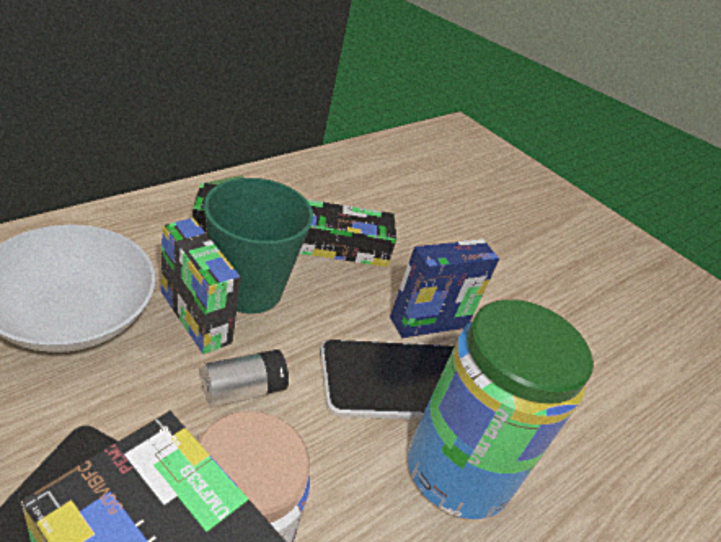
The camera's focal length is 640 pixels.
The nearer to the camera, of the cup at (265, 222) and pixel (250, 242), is pixel (250, 242).
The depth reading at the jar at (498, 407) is 15 inches.
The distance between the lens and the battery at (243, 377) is 19 inches.
